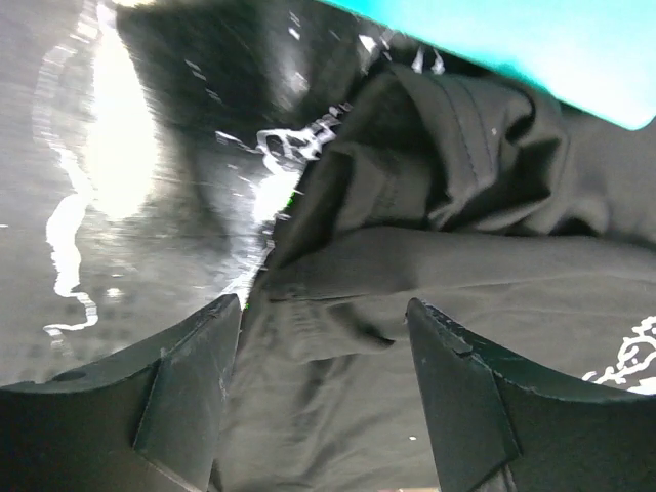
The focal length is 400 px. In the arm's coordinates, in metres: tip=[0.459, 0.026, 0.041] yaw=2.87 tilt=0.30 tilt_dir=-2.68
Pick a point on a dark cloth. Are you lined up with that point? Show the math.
Dark cloth: pixel (540, 272)
Going straight down, the gripper lands at: (324, 301)
Error right in the picture ≈ 0.087 m
Error up in the picture ≈ 0.004 m
Picture right, in the arm's axes = (cos(yaw), sin(yaw)) = (cos(2.87), sin(2.87)) = (-0.963, 0.268)
Picture up, in the arm's axes = (-sin(yaw), cos(yaw)) = (-0.268, -0.963)
Move = error right * picture right + error up * picture up = 0.087 * (-0.963, 0.268) + 0.004 * (-0.268, -0.963) = (-0.085, 0.019) m
Goal = tip + move = (0.459, 0.026) + (-0.085, 0.019) = (0.374, 0.045) m
Length of the move = sqrt((-0.085)^2 + 0.019^2) = 0.087 m
Lined up (within 0.02 m)? 0.087 >= 0.02, so no
